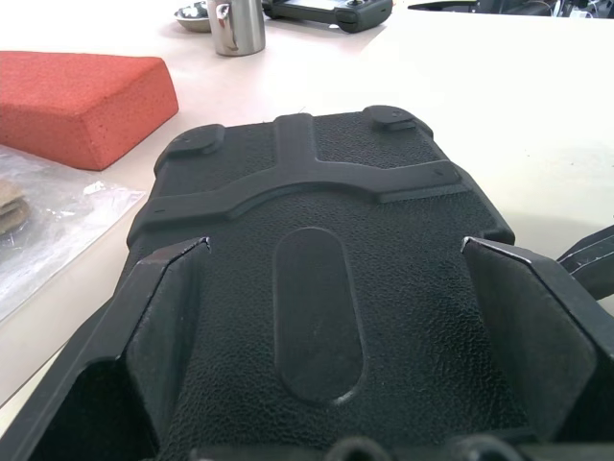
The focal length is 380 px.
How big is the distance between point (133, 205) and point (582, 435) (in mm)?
249

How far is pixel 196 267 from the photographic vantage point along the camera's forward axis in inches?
3.66

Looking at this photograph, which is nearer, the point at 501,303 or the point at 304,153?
the point at 501,303

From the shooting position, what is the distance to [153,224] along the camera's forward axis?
0.462ft

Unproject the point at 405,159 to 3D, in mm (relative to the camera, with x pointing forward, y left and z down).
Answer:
(157, -41, -30)

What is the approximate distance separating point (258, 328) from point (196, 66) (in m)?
0.401

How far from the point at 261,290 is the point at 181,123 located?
25.9 cm

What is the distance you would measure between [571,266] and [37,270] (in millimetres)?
261

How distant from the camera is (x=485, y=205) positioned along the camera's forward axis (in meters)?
0.133

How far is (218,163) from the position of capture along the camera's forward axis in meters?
0.169

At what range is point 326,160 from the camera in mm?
160

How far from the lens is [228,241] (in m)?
0.132

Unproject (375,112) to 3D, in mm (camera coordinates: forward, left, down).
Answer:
(182, -33, -57)

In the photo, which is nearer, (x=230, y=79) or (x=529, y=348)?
(x=529, y=348)

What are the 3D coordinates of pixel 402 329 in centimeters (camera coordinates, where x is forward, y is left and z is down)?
(10.0, -2.5, 2.6)

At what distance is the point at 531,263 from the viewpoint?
0.075 m

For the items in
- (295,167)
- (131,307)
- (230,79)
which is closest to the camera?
(131,307)

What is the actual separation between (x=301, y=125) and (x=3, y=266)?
18.3 centimetres

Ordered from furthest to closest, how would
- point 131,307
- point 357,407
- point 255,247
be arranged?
1. point 255,247
2. point 357,407
3. point 131,307

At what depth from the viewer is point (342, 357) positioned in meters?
0.096

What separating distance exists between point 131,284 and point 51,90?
280 millimetres

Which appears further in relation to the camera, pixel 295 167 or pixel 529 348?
pixel 295 167

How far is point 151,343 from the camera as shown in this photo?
0.065m
